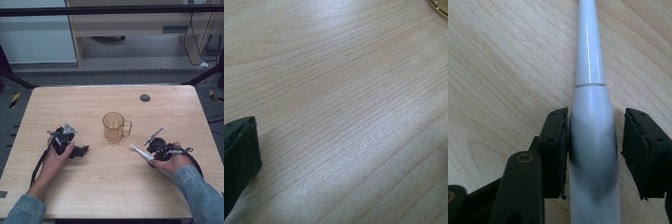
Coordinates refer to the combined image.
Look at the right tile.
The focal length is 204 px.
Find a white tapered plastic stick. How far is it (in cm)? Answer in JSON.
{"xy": [590, 60], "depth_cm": 8.6}
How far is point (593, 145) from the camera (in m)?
0.084
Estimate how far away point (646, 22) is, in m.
0.116
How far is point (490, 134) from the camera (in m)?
0.112
